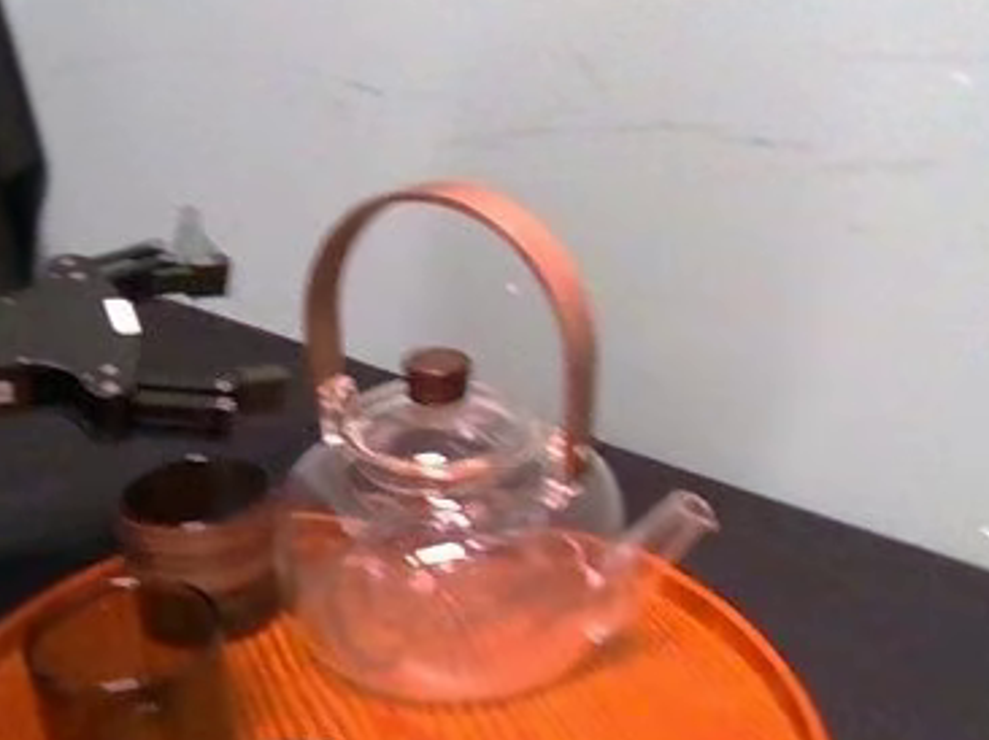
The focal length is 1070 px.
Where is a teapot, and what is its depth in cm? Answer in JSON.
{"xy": [460, 560], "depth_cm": 39.2}
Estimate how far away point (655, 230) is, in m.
0.571
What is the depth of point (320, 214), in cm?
76.7
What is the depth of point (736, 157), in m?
0.521
